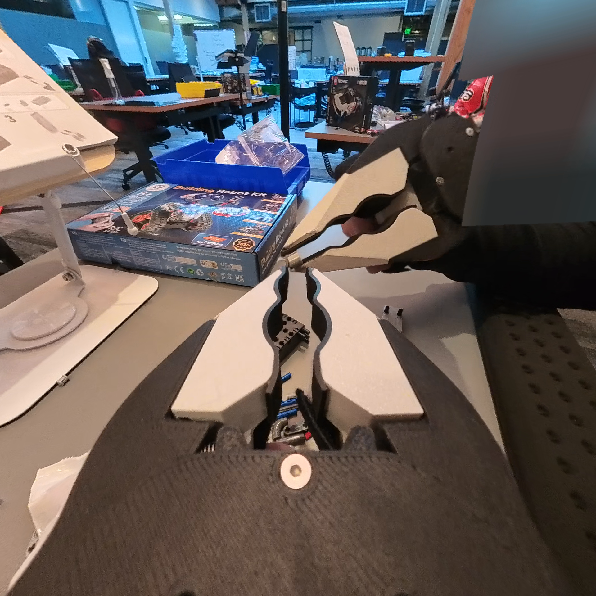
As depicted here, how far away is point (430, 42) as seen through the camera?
16.267ft

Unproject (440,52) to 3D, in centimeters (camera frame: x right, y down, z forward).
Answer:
(280.1, -483.3, 493.1)

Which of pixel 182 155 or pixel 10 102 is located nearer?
pixel 10 102

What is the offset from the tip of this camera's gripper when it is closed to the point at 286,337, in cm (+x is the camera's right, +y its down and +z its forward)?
(-1.3, 5.8, 12.0)

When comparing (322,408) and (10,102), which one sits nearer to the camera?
(322,408)

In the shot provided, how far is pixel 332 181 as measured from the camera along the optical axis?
2.760 meters

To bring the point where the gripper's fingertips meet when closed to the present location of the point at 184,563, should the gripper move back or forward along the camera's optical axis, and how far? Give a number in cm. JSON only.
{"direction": "back", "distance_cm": 11.3}

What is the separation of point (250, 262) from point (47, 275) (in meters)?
0.326

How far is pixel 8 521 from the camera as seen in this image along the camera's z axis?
0.176 m

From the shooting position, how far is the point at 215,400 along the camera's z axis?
66 millimetres

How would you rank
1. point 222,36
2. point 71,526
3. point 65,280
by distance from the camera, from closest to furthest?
1. point 71,526
2. point 65,280
3. point 222,36

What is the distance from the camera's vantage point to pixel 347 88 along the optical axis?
1.516 metres

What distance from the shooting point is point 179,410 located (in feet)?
0.211

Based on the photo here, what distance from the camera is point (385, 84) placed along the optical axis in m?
2.487

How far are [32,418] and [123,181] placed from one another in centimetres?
337.5

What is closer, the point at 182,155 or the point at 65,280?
the point at 65,280

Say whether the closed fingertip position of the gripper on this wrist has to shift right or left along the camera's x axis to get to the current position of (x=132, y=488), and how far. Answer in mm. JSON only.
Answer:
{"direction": "left", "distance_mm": 33}

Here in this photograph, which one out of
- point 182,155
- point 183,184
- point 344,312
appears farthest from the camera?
point 182,155

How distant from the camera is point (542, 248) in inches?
10.44

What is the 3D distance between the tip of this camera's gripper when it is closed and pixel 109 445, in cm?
11.5

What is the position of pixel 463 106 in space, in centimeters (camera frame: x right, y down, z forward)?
(104.5, -121.4, 158.1)

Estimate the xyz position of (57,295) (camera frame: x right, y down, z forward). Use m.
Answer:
(-0.329, -0.003, 0.342)

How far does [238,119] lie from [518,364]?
4325mm

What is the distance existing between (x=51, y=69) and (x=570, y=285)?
6940mm

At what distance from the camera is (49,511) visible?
16.0 centimetres

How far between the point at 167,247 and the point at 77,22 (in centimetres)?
743.5

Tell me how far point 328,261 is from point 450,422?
0.112 m
